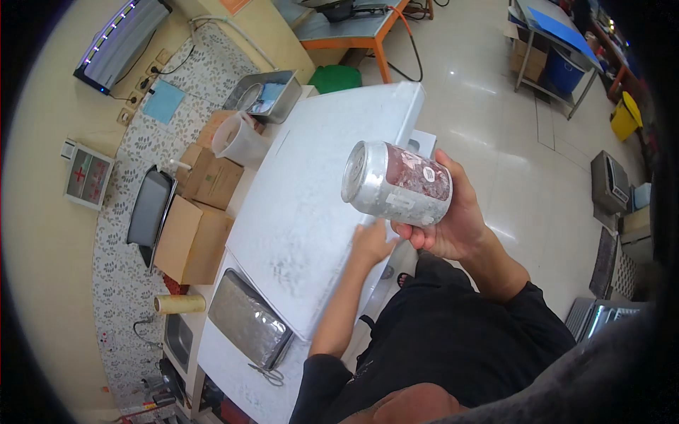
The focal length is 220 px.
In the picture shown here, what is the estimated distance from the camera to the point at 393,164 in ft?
0.525

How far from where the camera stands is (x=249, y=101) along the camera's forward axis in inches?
49.02

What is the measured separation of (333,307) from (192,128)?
1262 millimetres

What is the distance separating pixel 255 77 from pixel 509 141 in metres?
1.974

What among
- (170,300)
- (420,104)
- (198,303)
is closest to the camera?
(420,104)

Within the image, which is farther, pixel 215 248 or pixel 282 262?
pixel 215 248

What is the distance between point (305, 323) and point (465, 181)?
50.1 cm

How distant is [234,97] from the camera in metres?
1.191

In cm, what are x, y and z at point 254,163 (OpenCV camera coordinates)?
(-42.1, -24.7, 108.3)

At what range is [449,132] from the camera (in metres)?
1.537

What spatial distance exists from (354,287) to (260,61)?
1.308 m

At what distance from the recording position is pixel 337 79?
140.4 cm

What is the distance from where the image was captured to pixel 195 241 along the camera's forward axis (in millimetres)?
856

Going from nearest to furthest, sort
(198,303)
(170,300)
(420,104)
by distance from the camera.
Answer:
(420,104) → (170,300) → (198,303)

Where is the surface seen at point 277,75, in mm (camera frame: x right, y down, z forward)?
(-350, -827, 1117)

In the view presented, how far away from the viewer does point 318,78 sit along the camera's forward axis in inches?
56.64

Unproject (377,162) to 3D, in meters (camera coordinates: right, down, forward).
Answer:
(0.032, -0.036, 0.160)

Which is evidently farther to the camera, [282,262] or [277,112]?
[277,112]

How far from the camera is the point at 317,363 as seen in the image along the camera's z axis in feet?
1.137

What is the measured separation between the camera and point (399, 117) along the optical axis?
0.548 metres

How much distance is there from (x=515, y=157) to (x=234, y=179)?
198.0 cm

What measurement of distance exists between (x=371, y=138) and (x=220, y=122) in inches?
36.99
